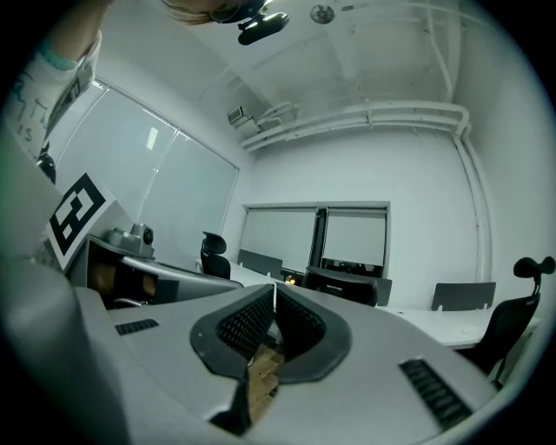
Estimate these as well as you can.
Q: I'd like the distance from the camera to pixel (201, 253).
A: 1.09 metres
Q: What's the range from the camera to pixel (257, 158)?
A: 2.44 metres
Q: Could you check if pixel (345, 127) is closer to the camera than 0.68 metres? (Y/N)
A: N
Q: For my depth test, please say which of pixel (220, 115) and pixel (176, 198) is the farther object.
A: pixel (220, 115)
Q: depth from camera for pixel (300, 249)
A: 1.61 metres
